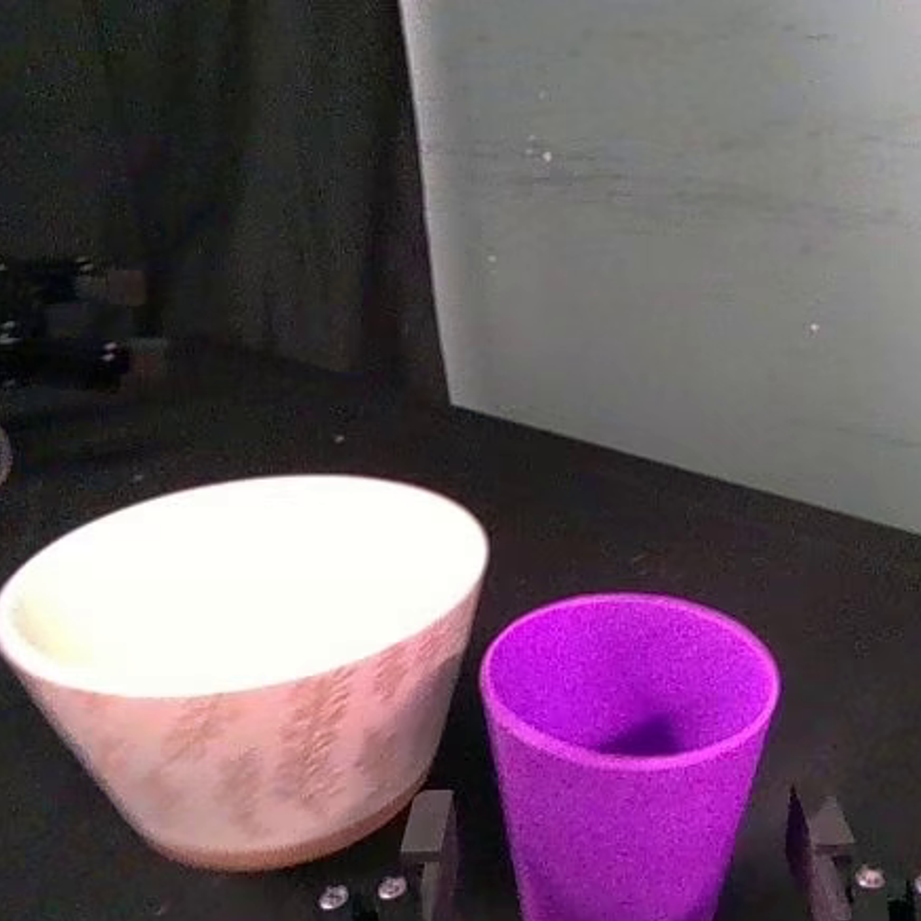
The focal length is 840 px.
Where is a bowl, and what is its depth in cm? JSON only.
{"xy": [239, 649], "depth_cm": 29.7}
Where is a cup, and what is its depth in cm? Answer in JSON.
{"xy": [630, 702], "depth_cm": 22.1}
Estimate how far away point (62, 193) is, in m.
0.79
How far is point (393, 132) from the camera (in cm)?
89.7
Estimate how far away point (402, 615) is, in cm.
29.6
